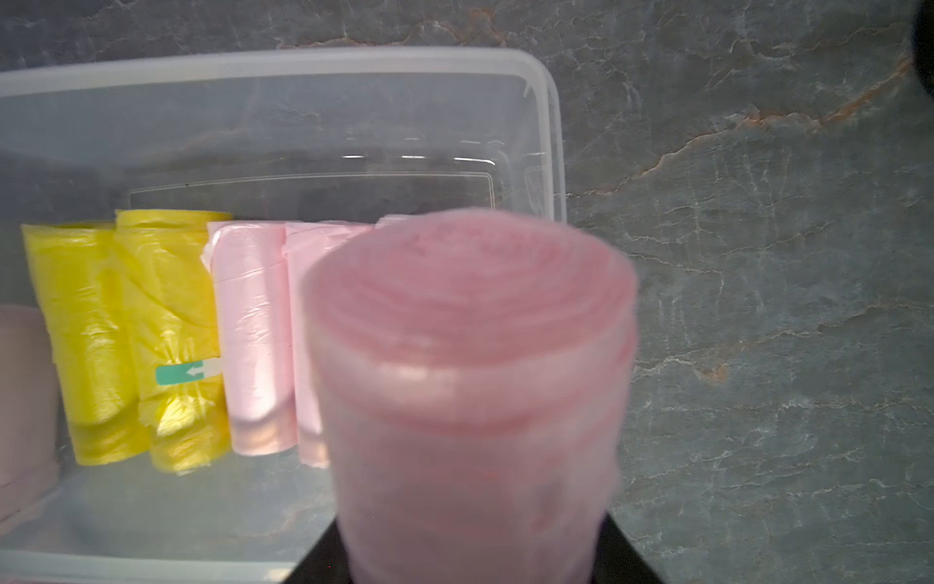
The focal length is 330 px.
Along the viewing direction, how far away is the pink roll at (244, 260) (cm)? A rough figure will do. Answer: 17 centimetres
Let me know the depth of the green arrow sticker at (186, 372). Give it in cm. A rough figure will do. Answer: 18 centimetres
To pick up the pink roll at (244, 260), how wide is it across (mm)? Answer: 39 millimetres
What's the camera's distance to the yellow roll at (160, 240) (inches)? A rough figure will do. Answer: 7 inches
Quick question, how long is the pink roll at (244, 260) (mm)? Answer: 121 millimetres
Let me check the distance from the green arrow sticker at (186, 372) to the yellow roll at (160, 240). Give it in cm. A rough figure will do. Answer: 7 centimetres
